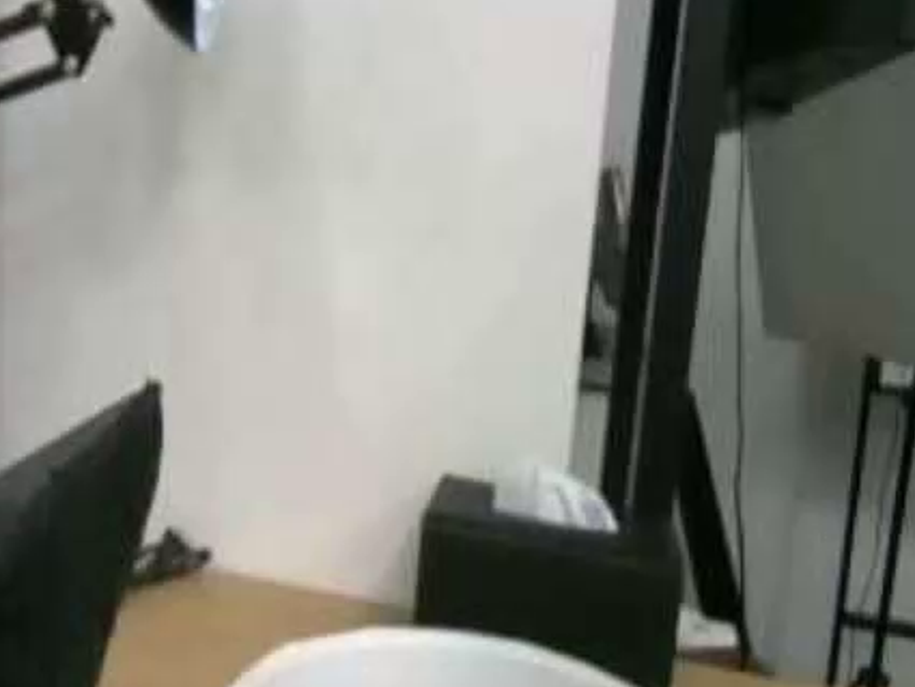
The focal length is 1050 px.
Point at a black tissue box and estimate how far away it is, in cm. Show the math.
Pixel: (545, 576)
Opposite edges: (419, 552), (677, 619)
Span in the image = sqrt((677 - 419)^2 + (619 - 552)^2) = 267 px
True span ≈ 19.6 cm
Distance = focal length * true span / span in the image = 1050 * 19.6 / 267 = 77.1 cm
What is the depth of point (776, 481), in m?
2.96
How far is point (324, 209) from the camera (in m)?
0.90
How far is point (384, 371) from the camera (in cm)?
90.7
